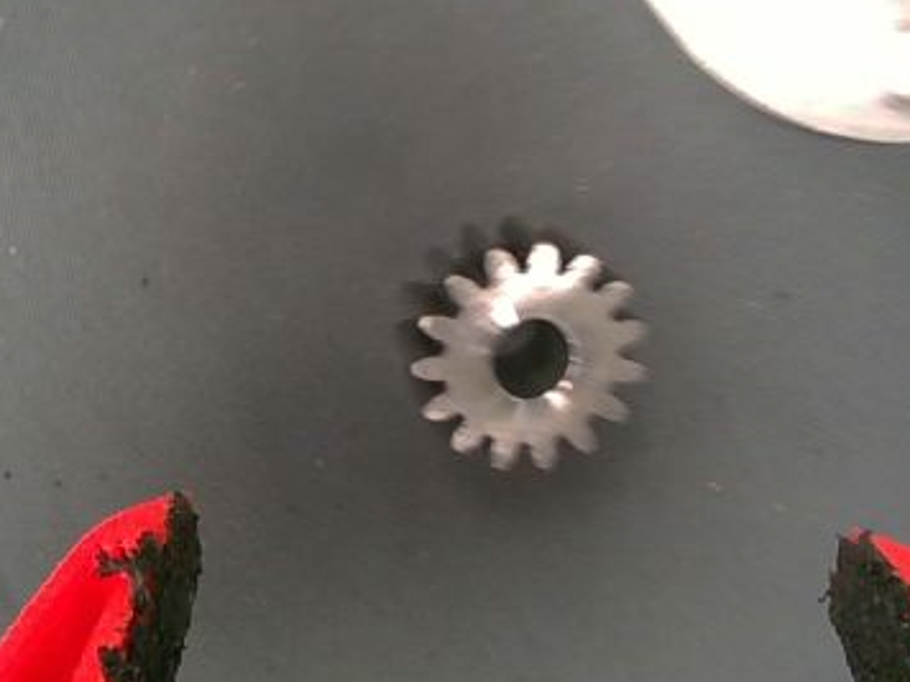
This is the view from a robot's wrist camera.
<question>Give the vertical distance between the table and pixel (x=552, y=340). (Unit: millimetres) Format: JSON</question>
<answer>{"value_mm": 17}</answer>
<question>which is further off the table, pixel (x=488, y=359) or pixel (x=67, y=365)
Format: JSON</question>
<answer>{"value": "pixel (x=488, y=359)"}</answer>
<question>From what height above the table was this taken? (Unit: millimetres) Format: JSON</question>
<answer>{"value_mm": 184}</answer>
